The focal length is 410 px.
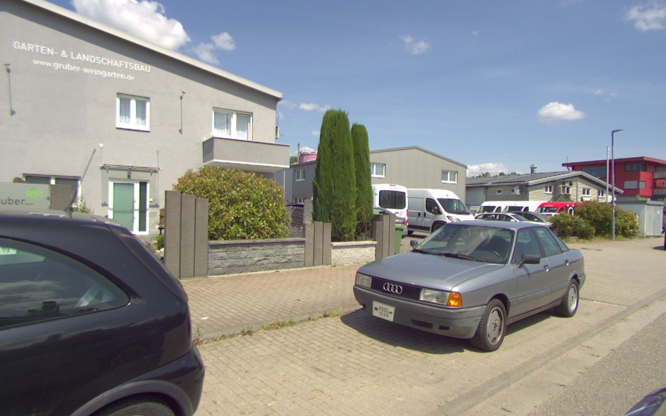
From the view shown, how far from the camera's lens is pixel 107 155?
48.2ft

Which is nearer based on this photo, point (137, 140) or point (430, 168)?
point (137, 140)

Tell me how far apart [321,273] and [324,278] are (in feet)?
1.49

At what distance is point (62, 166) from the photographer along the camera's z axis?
13.9 meters

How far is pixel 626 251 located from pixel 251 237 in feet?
53.4

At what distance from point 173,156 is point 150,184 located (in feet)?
4.47

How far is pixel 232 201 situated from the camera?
8469mm

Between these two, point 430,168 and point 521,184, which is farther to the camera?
point 521,184

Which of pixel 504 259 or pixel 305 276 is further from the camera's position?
pixel 305 276

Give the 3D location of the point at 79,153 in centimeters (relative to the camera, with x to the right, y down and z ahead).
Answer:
(-913, -190, 1417)

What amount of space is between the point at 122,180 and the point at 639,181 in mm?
83626

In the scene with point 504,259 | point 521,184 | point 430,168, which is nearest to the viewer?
point 504,259

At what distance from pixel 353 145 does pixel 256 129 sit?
27.2 ft

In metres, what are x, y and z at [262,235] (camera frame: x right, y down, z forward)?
(-1.55, 0.58, 8.82)

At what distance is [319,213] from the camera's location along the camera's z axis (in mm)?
10751

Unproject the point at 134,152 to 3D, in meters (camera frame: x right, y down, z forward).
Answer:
(-7.61, -2.03, 15.18)

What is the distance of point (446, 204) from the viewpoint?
2164 centimetres

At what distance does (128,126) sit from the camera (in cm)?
1518

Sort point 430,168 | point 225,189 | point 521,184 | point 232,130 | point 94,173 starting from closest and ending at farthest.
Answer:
1. point 225,189
2. point 94,173
3. point 232,130
4. point 430,168
5. point 521,184

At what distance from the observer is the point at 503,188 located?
4845 centimetres

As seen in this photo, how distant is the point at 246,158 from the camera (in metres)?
16.1

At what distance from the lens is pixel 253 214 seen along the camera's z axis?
28.6 ft

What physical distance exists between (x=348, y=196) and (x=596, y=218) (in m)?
23.0
